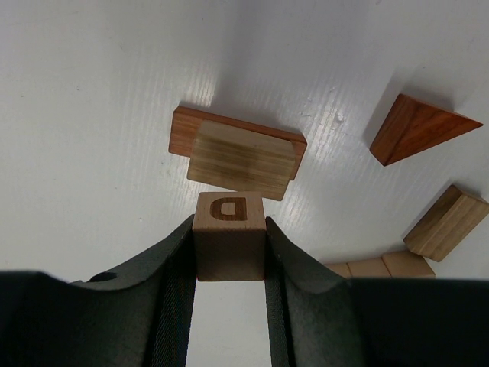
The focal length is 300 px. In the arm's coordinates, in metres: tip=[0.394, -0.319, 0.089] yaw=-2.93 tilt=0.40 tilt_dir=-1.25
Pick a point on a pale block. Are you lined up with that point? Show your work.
Pale block: pixel (228, 227)
Spot straight below the gripper: (231, 221)
Error right in the image: about 0.001 m
Error up in the image: about 0.013 m
Image right, in the arm's axes = (cos(yaw), sin(yaw)) = (cos(-2.93), sin(-2.93)) = (-0.978, -0.210)
Image up, in the arm's axes = (-sin(yaw), cos(yaw)) = (0.210, -0.978)
Move = error right * image right + error up * image up = 0.001 * (-0.978, -0.210) + 0.013 * (0.210, -0.978) = (0.002, -0.013) m
Goal = tip + move = (0.394, -0.319) + (0.002, -0.013) = (0.396, -0.332) m
Length of the move = sqrt(0.002^2 + (-0.013)^2) = 0.013 m
Lined up (within 0.02 m)? 0.013 < 0.02, so yes
